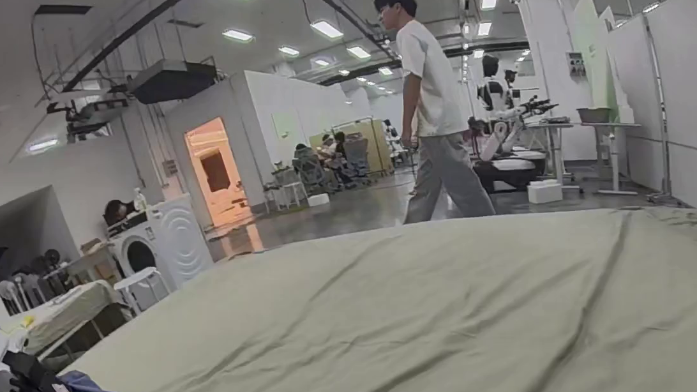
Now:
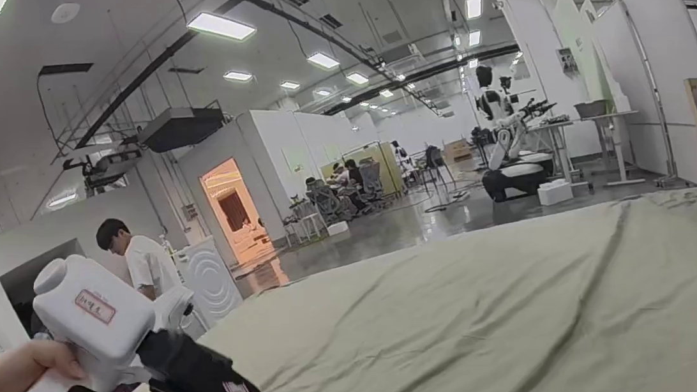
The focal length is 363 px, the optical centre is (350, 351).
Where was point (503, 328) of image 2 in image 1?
[497, 327]
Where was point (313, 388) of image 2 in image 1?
[278, 371]
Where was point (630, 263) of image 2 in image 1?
[632, 276]
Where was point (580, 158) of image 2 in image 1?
[574, 161]
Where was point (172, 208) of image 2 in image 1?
[152, 162]
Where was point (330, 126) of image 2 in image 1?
[324, 97]
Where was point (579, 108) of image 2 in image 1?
[581, 112]
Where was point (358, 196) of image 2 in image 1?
[342, 171]
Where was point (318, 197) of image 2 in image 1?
[304, 166]
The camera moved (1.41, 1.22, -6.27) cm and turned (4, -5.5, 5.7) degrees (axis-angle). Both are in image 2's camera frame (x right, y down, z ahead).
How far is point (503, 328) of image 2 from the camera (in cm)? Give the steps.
Match in image 1: (497, 327)
Lens distortion: too large to triangulate
Depth by eye ≈ 52.4 cm
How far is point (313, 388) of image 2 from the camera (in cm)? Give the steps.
Match in image 1: (278, 371)
Lens distortion: small
Without the rotation = (278, 371) rotated by (-4, 5.5, -5.7) degrees = (317, 401)
Parallax in y = 401 − 388 = 13 px
Pixels from centre = 401 − 351 = 50 px
Depth = (focal length × move down − pixels from centre × move ahead) / parallax = (363 × 1.22 − 50 × (-6.27)) / 13 = (442.86 − (-313.5)) / 13 = 756.36 / 13 = 58.2 cm
